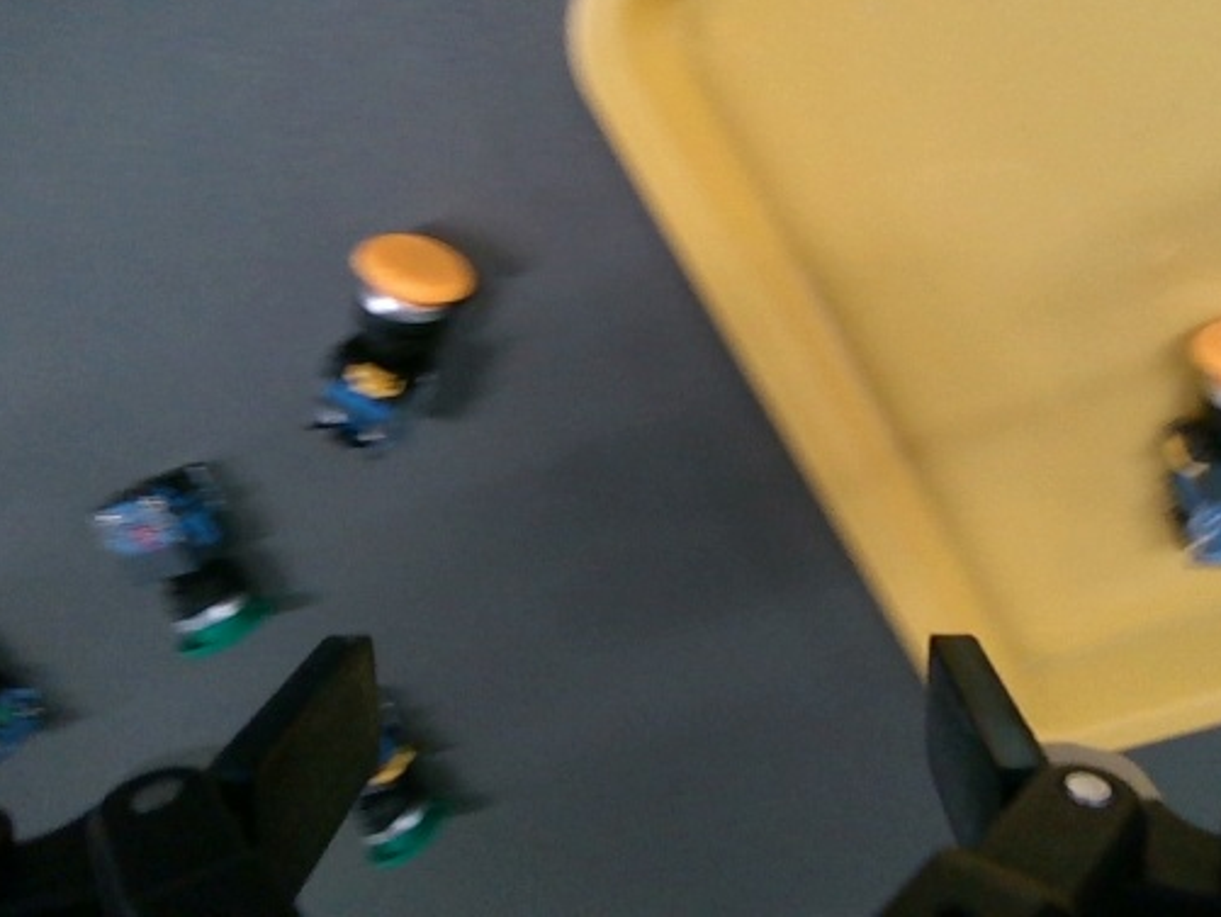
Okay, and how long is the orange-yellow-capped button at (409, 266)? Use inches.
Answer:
1.6
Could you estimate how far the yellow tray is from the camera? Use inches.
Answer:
11.3
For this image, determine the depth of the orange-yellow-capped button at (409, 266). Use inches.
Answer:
12.9
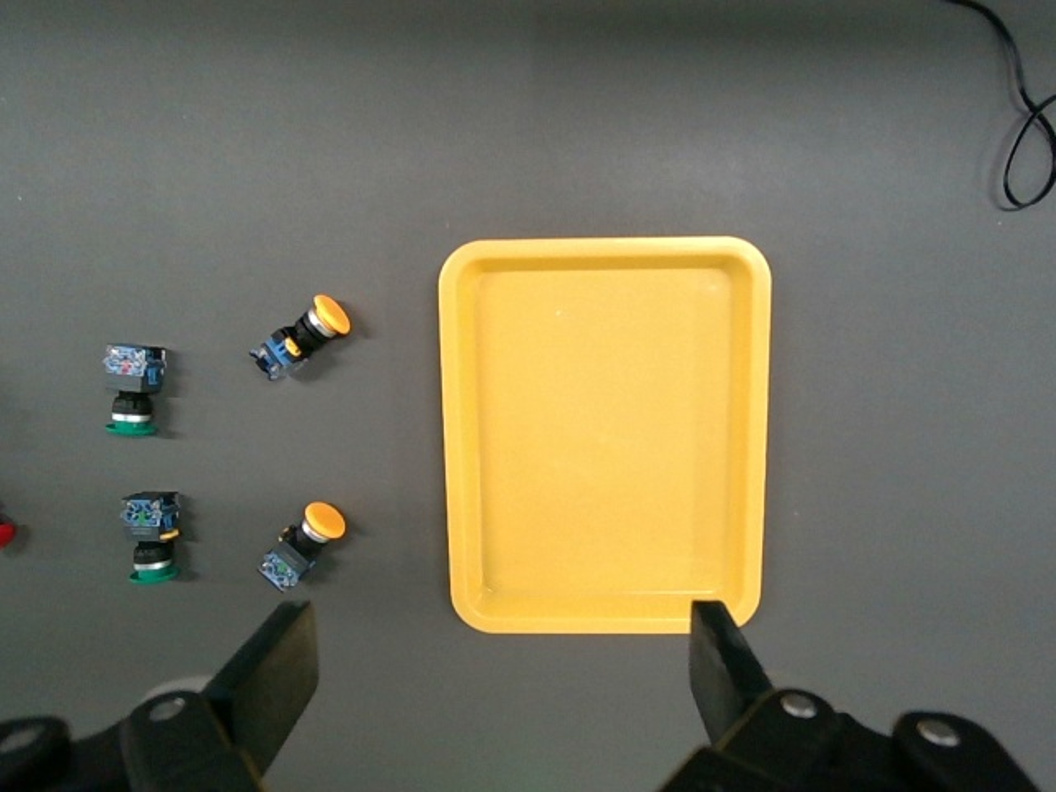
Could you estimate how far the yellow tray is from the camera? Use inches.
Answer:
21.5
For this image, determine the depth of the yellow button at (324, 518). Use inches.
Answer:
22.0
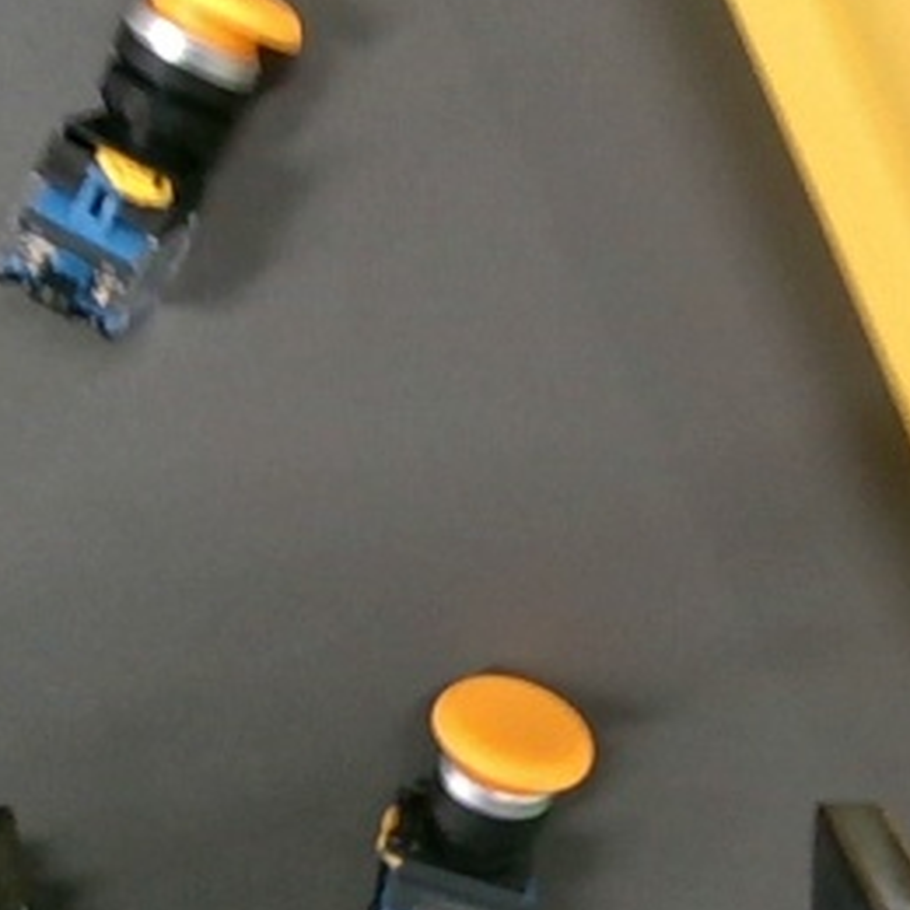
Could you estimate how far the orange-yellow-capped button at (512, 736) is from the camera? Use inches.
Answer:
12.5
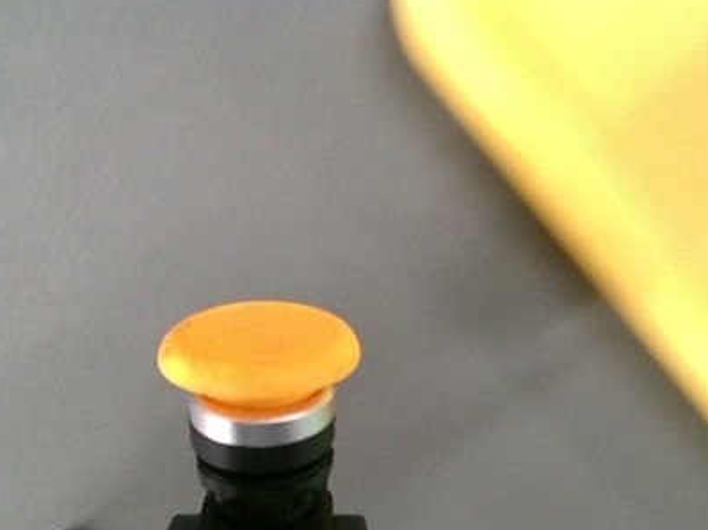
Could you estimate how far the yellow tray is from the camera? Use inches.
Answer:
8.7
